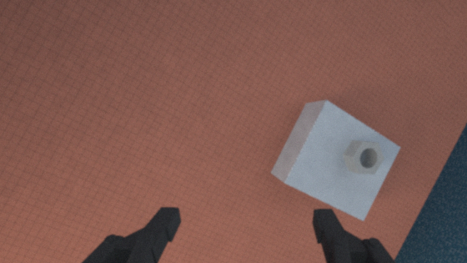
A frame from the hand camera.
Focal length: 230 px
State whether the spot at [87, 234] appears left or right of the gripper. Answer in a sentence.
For alignment with the spot at [87, 234], the direction of travel is left.
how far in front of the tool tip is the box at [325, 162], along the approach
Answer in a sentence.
Ignoring sideways offset, the box is ahead of the fingertips along the approach axis by 15.0cm.
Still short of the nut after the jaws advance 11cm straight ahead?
yes
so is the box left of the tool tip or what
no
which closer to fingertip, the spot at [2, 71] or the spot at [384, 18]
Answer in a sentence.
In the comparison of the spot at [2, 71] and the spot at [384, 18], the gripper's nearest is the spot at [2, 71].
